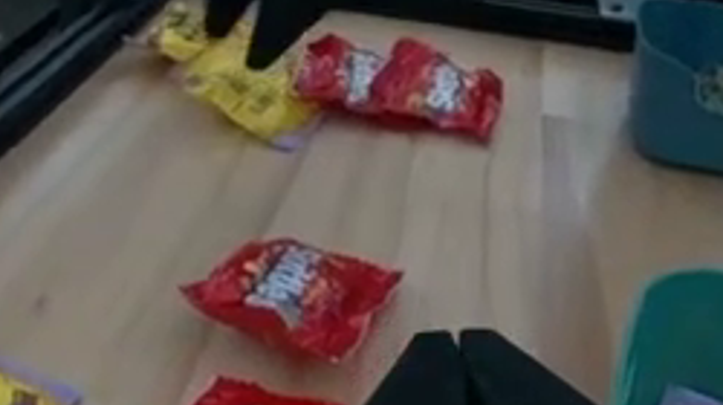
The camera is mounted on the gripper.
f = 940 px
### How broad is the red packet at (296,293)? Use a full sentence.
Edge to edge, the red packet at (296,293) spans 5.7 cm.

